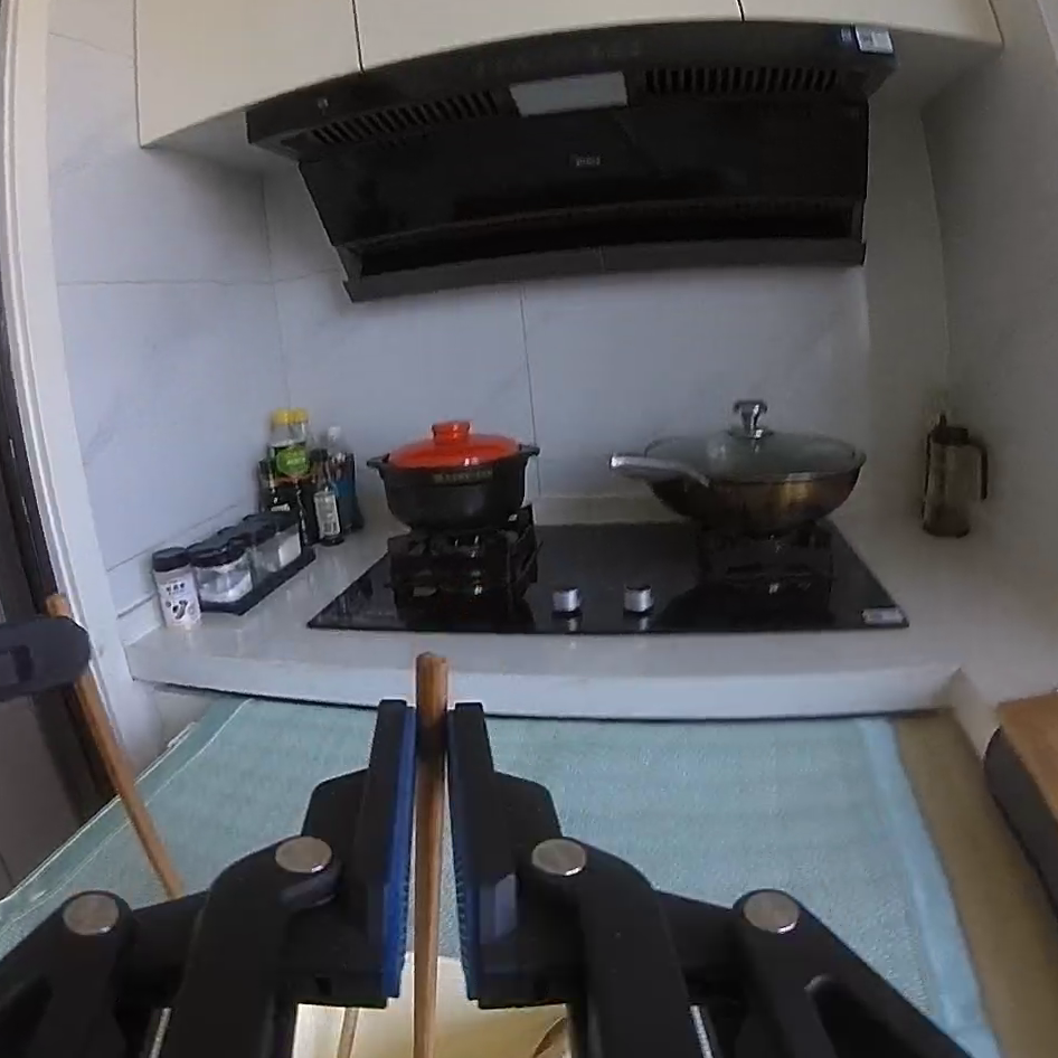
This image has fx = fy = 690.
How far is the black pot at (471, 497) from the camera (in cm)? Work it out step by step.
Physical size: about 19.8 cm
Opposite edges: (386, 496), (525, 485)
Size in pixels = sqrt((525 - 386)^2 + (496 - 485)^2) = 139 px
Distance = focal length * physical size / size in pixels = 690 * 19.8 / 139 = 98.3 cm
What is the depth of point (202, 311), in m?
1.070
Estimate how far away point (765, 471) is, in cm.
74.7
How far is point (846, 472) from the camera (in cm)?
74.1
